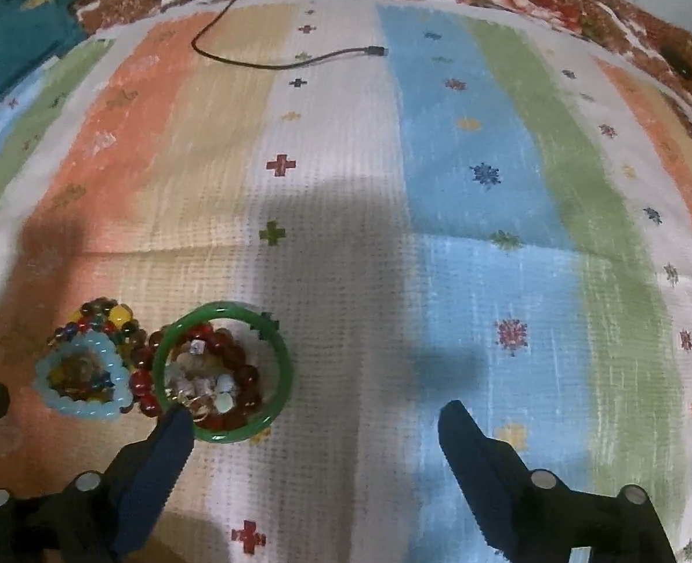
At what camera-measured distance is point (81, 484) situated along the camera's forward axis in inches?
2.22

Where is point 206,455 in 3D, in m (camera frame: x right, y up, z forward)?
(-0.071, -0.089, 0.158)

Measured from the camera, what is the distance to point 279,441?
0.533ft

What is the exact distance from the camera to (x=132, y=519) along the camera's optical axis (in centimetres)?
5.7

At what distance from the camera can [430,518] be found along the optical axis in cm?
14.3

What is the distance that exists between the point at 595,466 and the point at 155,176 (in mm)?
362

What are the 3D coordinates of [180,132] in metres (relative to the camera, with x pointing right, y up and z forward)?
(-0.136, 0.129, 0.259)

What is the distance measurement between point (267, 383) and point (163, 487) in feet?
0.336

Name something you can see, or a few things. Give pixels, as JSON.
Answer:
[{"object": "green bangle", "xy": [223, 373]}]

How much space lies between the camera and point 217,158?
242mm

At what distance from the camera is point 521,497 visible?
0.062 m

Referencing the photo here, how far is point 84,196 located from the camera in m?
0.231

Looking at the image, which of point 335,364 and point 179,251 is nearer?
point 335,364

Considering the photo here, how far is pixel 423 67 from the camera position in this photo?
30.0 cm

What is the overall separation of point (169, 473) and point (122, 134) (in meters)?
0.309

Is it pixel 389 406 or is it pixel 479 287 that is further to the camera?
pixel 479 287

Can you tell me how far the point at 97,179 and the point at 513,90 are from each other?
1.297 ft

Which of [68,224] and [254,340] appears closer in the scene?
[254,340]
